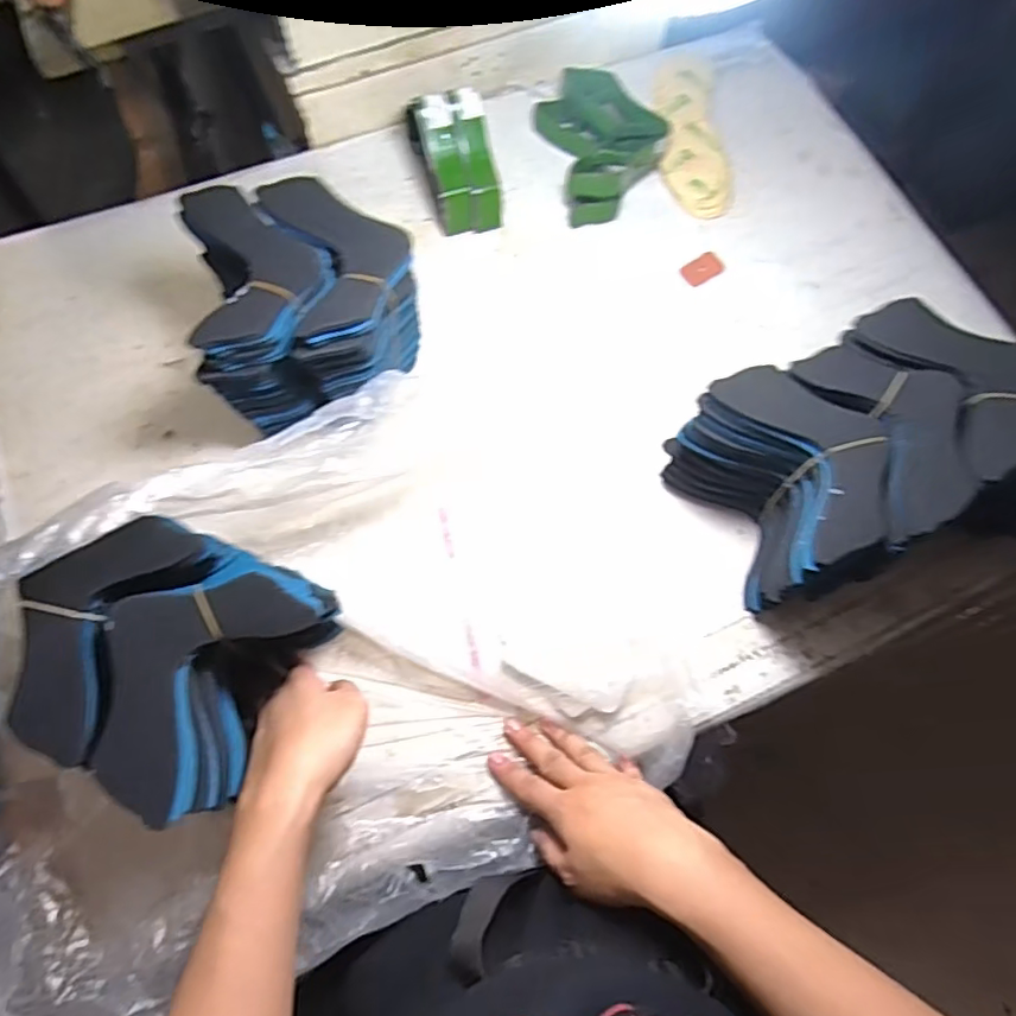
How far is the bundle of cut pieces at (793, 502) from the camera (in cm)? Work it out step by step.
Opposite edges: (722, 378), (843, 565)
True span ≈ 18.1 cm
Span in pixels = sqrt((843 - 722)^2 + (565 - 378)^2) = 223 px
Focal length ≈ 660 px
Depth = focal length * true span / span in pixels = 660 * 18.1 / 223 = 53.6 cm
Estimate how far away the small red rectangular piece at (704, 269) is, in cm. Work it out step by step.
Opposite edges: (684, 281), (720, 259)
True span ≈ 4.6 cm
Span in pixels = sqrt((720 - 684)^2 + (281 - 259)^2) = 42 px
Depth = focal length * true span / span in pixels = 660 * 4.6 / 42 = 72.3 cm
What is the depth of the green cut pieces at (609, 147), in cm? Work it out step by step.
Opposite edges: (658, 114), (569, 223)
True span ≈ 15.9 cm
Span in pixels = sqrt((658 - 569)^2 + (223 - 114)^2) = 141 px
Depth = focal length * true span / span in pixels = 660 * 15.9 / 141 = 74.4 cm
